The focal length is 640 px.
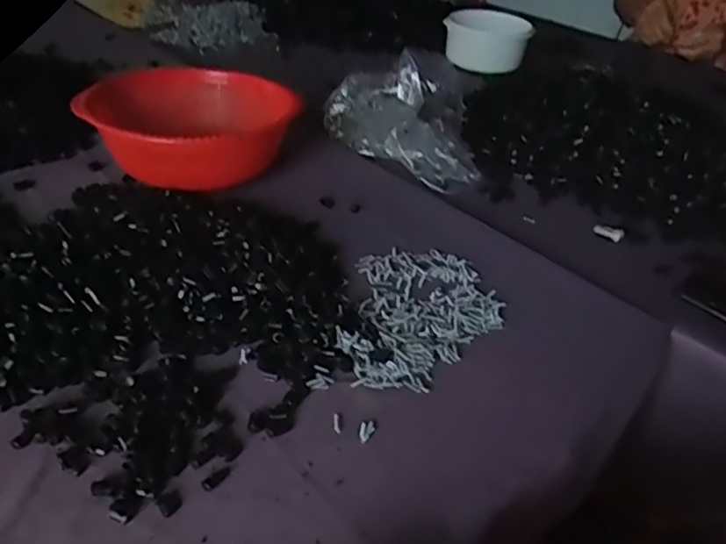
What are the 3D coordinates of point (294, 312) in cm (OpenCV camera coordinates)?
(-6.1, 3.6, 57.1)

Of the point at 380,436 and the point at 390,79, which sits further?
the point at 390,79

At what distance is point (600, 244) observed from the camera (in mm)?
768

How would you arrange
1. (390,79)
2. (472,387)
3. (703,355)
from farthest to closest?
(390,79), (703,355), (472,387)

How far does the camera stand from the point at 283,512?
0.433 m

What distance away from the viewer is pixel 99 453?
1.484 ft

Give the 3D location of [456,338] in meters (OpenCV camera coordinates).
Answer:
(0.086, 0.061, 0.591)

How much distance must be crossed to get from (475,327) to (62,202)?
470mm

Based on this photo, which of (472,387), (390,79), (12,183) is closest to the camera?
(472,387)

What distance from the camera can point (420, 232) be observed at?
2.342ft

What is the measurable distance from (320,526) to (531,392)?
0.748ft

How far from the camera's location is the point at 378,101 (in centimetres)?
94.6

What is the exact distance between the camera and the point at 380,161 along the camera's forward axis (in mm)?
858

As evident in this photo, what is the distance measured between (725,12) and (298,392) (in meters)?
1.304

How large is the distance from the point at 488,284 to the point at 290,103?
32.6 centimetres

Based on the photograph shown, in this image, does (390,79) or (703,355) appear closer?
(703,355)

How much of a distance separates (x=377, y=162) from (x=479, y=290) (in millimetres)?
280

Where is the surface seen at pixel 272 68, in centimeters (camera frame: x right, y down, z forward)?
(-16.9, -38.2, 120.5)

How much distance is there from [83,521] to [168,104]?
1.820ft

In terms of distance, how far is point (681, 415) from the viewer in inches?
27.29

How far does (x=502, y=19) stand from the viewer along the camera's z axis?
1.017 m

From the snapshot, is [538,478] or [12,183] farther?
[12,183]

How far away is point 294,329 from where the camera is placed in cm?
56.2
